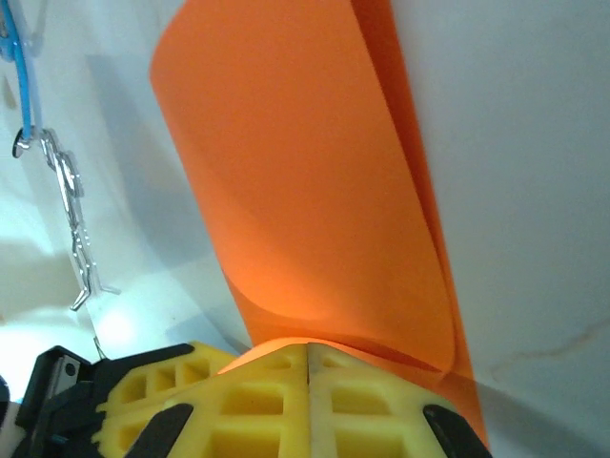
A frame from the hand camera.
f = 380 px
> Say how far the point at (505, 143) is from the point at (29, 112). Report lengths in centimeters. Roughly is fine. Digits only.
54
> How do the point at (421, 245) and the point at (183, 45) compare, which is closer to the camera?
point at (421, 245)
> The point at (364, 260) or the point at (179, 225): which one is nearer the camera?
point at (364, 260)
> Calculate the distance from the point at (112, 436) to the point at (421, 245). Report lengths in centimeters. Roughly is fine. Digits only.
13
